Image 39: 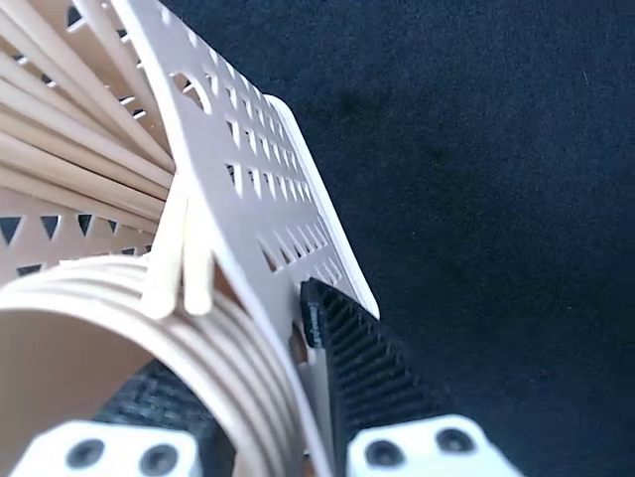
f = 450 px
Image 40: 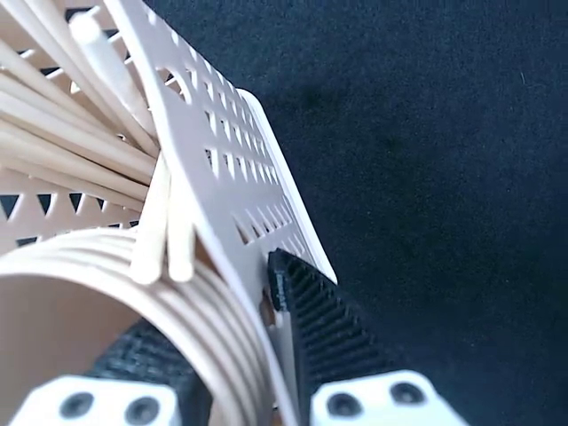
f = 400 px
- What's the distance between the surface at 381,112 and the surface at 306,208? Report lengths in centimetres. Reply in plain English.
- It's about 6.2 cm.
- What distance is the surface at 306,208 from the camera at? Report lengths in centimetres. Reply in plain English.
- Close to 21.3 cm.
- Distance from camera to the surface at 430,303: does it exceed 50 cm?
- no
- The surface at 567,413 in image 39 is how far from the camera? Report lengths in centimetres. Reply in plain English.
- Somewhere near 21.3 cm.
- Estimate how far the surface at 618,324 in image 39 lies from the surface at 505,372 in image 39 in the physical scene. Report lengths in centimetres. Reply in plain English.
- 5.5 cm or so.
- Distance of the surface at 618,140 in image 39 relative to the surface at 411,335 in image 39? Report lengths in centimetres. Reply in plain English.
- Roughly 12.5 cm.
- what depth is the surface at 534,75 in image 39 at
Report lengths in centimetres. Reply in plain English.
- It's 19.7 cm away.
